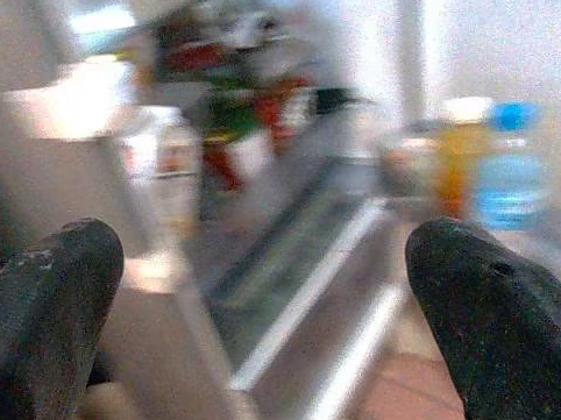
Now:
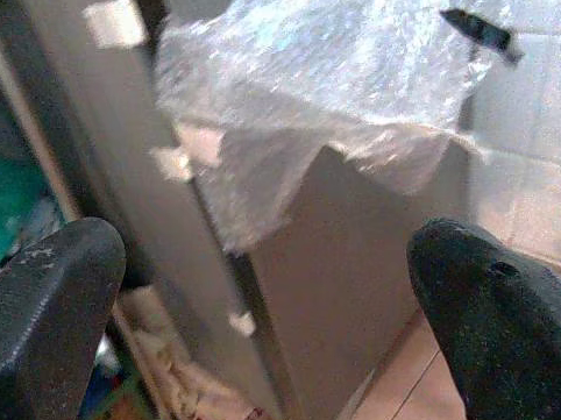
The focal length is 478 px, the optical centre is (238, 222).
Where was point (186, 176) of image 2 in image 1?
[161, 285]
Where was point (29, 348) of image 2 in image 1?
on the gripper
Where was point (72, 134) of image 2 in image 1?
[9, 225]
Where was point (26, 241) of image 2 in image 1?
out of view
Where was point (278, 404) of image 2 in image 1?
out of view
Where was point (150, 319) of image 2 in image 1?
[114, 416]
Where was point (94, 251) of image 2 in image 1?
on the gripper
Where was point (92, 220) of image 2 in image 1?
on the gripper
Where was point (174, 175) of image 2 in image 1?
[141, 281]
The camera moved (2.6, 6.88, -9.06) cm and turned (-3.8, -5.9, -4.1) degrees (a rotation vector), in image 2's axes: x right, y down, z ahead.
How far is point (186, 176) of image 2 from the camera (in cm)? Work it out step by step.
Match in image 1: (161, 285)
Lens distortion: small
Without the rotation = (161, 285) rotated by (3.8, 5.9, 4.1) degrees = (208, 249)
Disparity in y = 249 - 176 = 73 px
Pixels from centre = 249 - 222 = 27 px
Depth = (focal length * move down - pixels from centre * move ahead) / disparity = (478 * 6.88 - 27 * (-9.06)) / 73 = (3288.64 - (-244.62)) / 73 = 3533.26 / 73 = 48.4 cm
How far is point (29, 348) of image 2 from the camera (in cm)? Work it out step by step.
Match in image 1: it moves with the camera, so can't triangulate
Estimated depth ~ 6.1 cm
